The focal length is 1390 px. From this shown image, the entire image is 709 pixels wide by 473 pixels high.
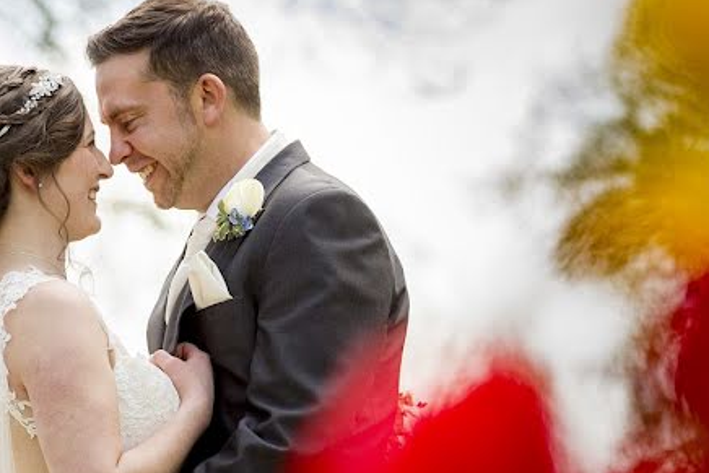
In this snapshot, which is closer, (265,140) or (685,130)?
(265,140)

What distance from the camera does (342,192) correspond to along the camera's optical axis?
311cm

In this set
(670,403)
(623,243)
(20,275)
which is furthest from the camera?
(623,243)

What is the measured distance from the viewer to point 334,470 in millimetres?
2876

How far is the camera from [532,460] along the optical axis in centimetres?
253

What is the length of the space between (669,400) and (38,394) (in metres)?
1.83

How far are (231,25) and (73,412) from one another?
1075 mm

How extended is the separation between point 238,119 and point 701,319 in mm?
1352

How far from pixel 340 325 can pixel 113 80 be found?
0.84 metres

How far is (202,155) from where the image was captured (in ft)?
10.9

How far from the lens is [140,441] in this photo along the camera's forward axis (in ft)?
9.63

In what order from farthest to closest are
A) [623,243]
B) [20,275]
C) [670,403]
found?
[623,243] → [670,403] → [20,275]

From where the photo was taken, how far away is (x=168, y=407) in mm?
2990

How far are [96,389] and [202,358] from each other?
32 centimetres

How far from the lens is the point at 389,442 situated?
2990 mm

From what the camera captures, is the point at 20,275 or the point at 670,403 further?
the point at 670,403

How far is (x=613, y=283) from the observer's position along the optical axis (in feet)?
42.7

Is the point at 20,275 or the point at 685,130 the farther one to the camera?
the point at 685,130

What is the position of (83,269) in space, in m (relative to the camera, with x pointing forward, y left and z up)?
(3.34, 0.64, -0.08)

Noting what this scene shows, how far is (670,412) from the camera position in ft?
12.0

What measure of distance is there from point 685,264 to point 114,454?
10586 mm

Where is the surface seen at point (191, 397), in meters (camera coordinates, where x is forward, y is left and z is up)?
(2.97, 0.35, -0.34)

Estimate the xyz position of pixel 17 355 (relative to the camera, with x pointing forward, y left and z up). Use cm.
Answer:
(290, 70, -25)
